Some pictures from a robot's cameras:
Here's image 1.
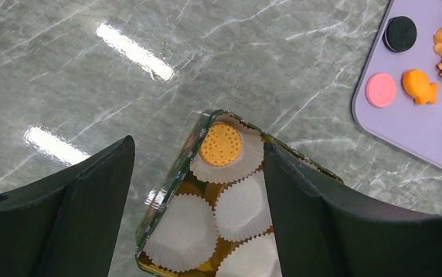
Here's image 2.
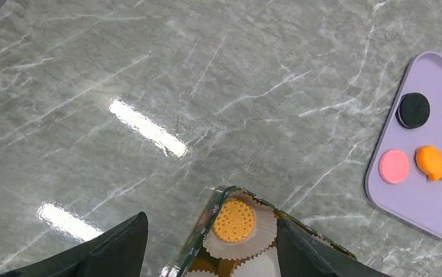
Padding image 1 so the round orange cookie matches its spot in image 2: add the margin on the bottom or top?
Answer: top
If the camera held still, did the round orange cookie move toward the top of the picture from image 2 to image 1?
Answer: yes
